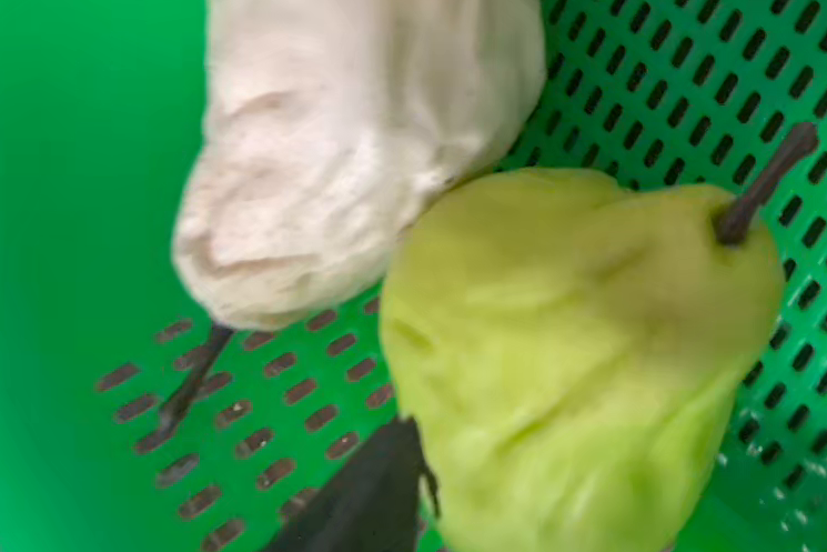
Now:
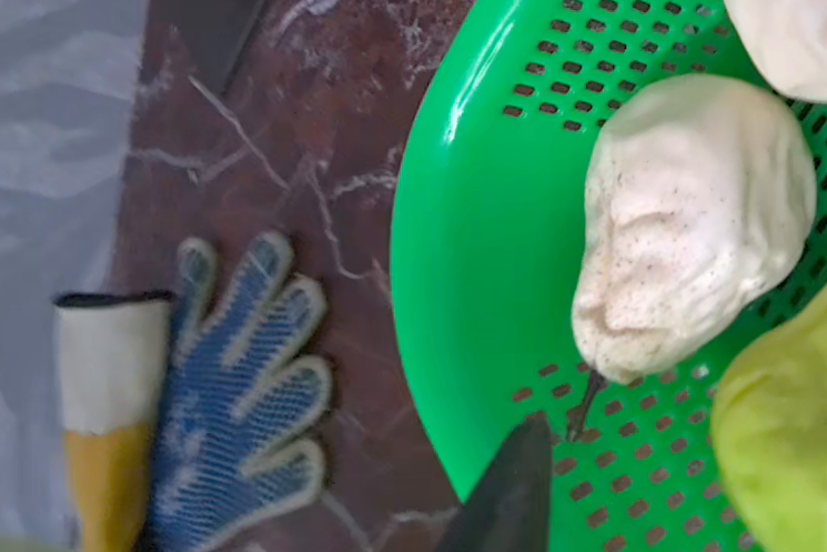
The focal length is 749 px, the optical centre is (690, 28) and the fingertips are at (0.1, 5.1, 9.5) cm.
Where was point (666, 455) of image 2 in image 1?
[358, 414]
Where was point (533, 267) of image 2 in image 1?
[145, 186]
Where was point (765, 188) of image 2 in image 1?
[437, 44]
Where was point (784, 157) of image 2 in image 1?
out of view
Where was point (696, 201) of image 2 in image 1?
[316, 72]
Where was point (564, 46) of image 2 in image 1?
out of view
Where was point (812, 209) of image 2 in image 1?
[538, 66]
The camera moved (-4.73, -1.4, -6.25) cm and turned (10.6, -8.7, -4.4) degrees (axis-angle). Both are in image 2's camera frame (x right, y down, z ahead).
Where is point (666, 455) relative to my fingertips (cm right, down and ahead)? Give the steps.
Same point in image 1: (358, 414)
Lens distortion: small
Corrected for the turn = (358, 414) rotated by (-10.6, 8.7, 4.4) degrees = (422, 553)
Parallax in x = 422 − 666 = -244 px
Pixels from centre = 422 − 690 = -268 px
Depth = (focal length × move right − pixels from centre × move ahead) / parallax = (749 × (-4.73) − (-268) × (-6.25)) / (-244) = (-3542.77 − 1675) / (-244) = -5217.77 / (-244) = 21.4 cm
Right of the camera ≈ -0.7 cm
Down from the camera ≈ 11.4 cm
From the fingertips = (right, down, depth) − fingertips = (-0.7, 11.4, 21.4) − (0.1, 5.1, 9.5) = (-0.8, 6.3, 11.9) cm
If I closed now, would that point be between the fingertips? no
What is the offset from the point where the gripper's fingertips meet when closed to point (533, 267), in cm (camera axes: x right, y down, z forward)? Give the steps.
Same point in image 1: (145, 186)
Lens distortion: small
Corrected for the turn = (145, 186) rotated by (-10.6, 8.7, 4.4) degrees = (266, 278)
Parallax in x = 266 − 533 = -267 px
Pixels from centre = 266 − 690 = -424 px
Depth = (focal length × move right − pixels from centre × move ahead) / parallax = (749 × (-4.73) − (-424) × (-6.25)) / (-267) = (-3542.77 − 2650) / (-267) = -6192.77 / (-267) = 23.2 cm
Right of the camera ≈ -4.9 cm
Down from the camera ≈ 6.9 cm
From the fingertips = (right, down, depth) − fingertips = (-4.9, 6.9, 23.2) − (0.1, 5.1, 9.5) = (-5.0, 1.8, 13.7) cm
If I closed now, would that point be between the fingertips? no
